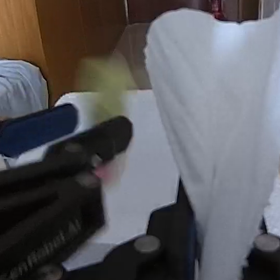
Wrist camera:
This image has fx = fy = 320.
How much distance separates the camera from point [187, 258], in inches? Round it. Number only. 3
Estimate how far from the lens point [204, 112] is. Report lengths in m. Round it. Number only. 0.10
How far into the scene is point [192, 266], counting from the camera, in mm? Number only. 76
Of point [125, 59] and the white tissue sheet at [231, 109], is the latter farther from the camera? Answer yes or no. No
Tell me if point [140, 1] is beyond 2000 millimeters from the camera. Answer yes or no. Yes
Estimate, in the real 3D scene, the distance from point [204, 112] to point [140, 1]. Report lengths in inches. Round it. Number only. 152
